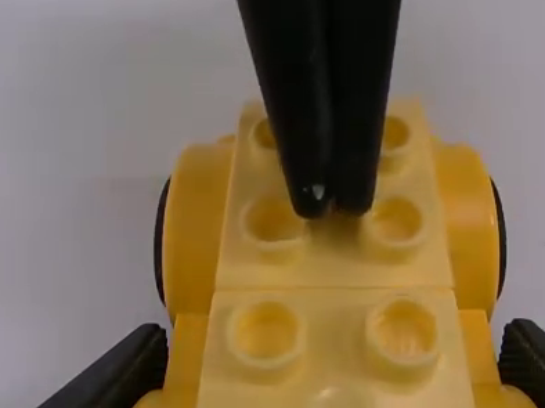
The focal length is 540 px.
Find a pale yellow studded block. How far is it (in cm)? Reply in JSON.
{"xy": [329, 386], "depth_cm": 6.0}
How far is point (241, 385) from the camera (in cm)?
6.0
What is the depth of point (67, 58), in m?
0.161
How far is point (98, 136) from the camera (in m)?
0.141
